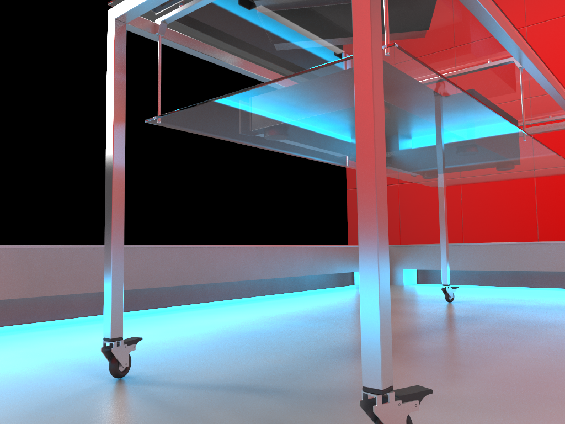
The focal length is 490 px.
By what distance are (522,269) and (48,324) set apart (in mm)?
2264

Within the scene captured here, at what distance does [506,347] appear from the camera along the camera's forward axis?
1097 mm

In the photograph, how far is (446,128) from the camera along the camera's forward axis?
1.03 metres

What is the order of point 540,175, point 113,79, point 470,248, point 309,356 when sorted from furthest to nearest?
1. point 470,248
2. point 540,175
3. point 309,356
4. point 113,79

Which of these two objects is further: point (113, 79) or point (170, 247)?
point (170, 247)

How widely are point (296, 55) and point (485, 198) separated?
2.76 m

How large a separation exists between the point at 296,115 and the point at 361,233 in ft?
1.41

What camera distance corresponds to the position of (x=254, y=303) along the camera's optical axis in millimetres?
2120

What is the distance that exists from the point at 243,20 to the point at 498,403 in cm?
81

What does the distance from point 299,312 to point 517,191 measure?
2.29 meters

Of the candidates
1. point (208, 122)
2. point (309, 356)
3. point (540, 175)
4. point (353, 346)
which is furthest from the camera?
point (540, 175)

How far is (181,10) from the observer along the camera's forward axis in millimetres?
910

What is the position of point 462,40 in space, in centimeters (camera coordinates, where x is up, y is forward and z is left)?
(38, 109, -40)

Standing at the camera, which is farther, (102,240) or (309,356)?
(102,240)

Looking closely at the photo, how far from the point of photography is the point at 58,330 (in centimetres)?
144

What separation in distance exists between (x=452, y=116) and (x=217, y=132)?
1.56ft

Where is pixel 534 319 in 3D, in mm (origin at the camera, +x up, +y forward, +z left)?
(-334, 1522, -783)

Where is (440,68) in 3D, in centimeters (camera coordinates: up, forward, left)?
(37, 126, -41)

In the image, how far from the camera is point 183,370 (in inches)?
36.5

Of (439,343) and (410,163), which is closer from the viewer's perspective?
(439,343)

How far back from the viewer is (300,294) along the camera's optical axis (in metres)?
2.52

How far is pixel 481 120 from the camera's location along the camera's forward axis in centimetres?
97

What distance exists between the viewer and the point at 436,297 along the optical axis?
224 cm
